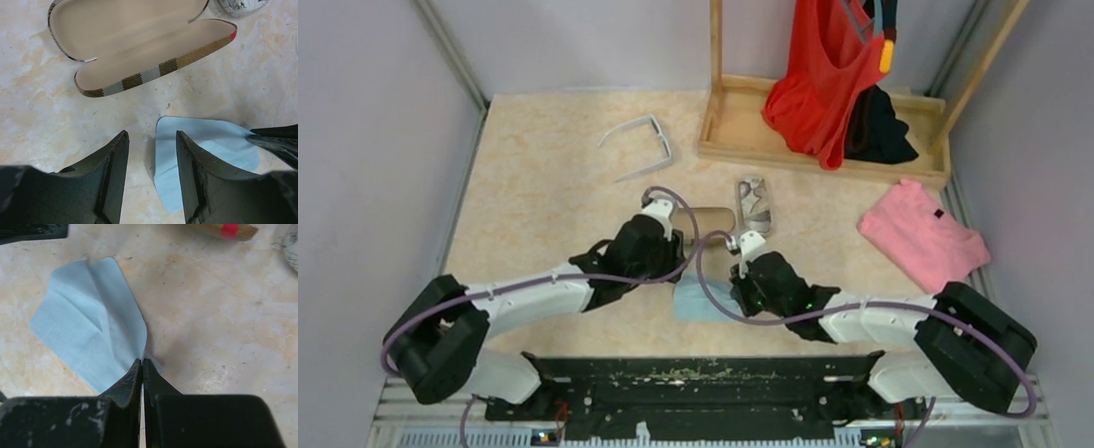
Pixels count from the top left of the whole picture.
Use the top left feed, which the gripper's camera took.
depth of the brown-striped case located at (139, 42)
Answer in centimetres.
19.8 cm or so.
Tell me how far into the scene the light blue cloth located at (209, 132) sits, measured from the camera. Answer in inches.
Somewhere near 8.5 in.
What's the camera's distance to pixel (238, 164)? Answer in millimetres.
The camera is 224 mm from pixel (238, 164).
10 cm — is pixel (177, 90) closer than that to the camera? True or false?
false
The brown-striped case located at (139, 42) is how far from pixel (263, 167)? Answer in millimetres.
Best guess: 219 mm.
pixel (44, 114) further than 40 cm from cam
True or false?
false
